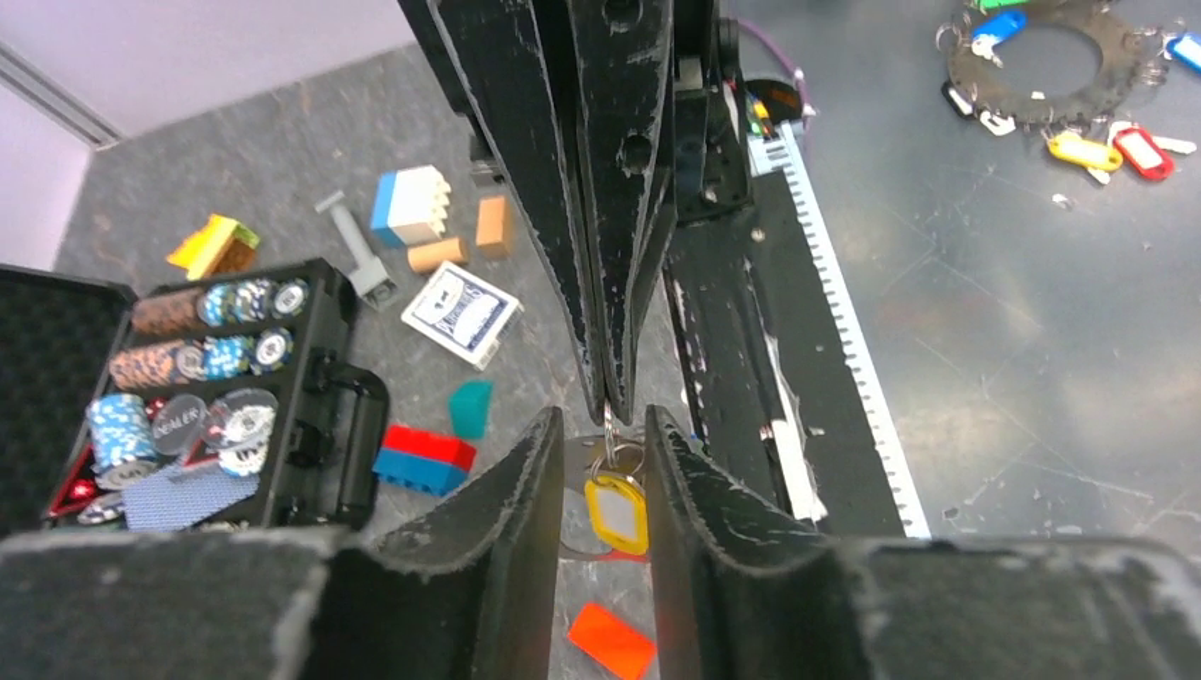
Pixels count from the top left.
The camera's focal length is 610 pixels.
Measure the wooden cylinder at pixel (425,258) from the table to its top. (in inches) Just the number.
0.8
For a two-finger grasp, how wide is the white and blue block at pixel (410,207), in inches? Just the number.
2.7
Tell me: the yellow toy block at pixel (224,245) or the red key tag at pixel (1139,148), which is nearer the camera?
red key tag
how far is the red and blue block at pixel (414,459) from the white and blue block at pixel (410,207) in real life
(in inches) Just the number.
9.5
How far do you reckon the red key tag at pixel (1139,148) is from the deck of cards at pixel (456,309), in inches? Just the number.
21.2
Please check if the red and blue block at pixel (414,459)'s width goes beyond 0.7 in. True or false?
True.
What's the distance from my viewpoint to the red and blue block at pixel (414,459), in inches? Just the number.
18.0
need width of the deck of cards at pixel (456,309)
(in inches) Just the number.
2.5
